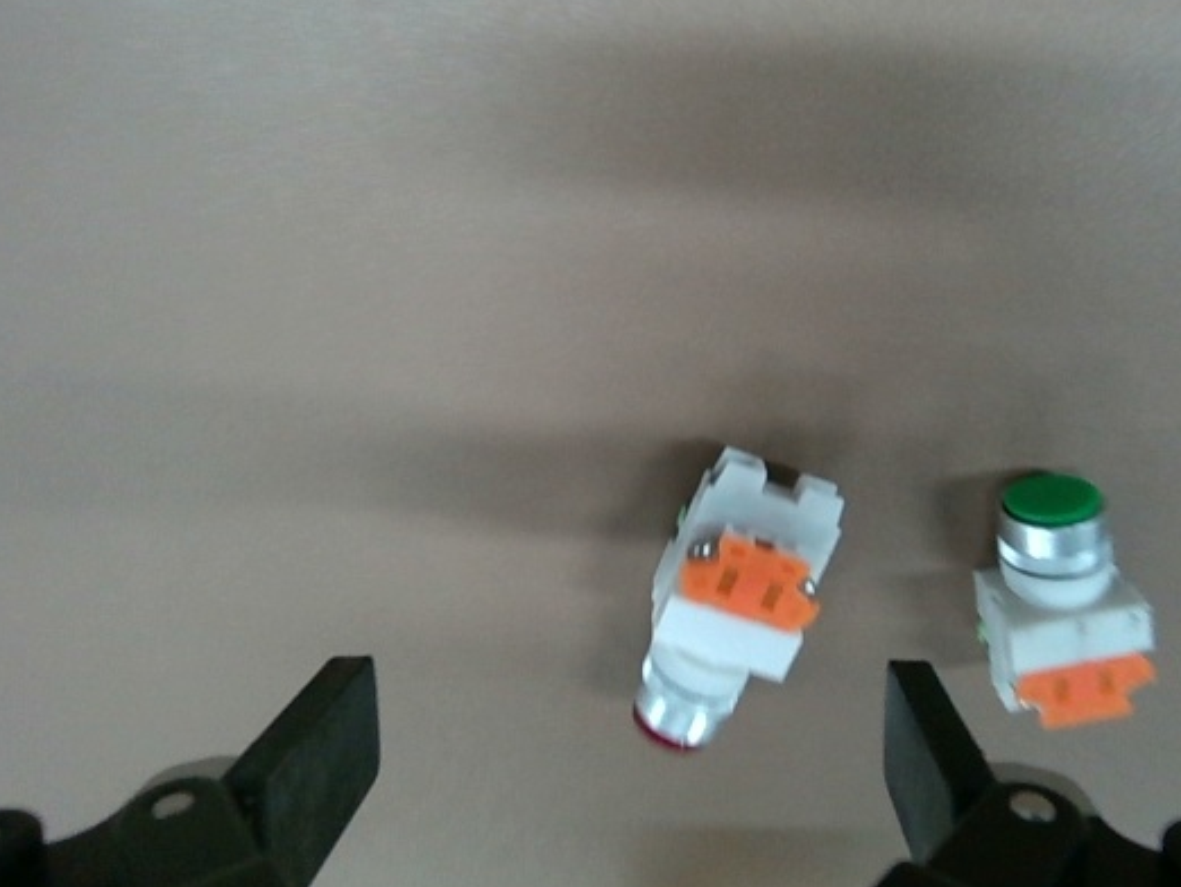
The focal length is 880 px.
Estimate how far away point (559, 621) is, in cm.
25.5
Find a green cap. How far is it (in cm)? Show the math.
Position in the image: (1037, 498)
Edges: (1003, 500), (1102, 500)
Size in pixels = 1102 - 1003 = 99 px
True size ≈ 2.4 cm
Depth = focal length × true size / size in pixels = 880 × 2.4 / 99 = 21.3 cm
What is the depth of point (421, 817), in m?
0.278
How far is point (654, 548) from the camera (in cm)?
24.8
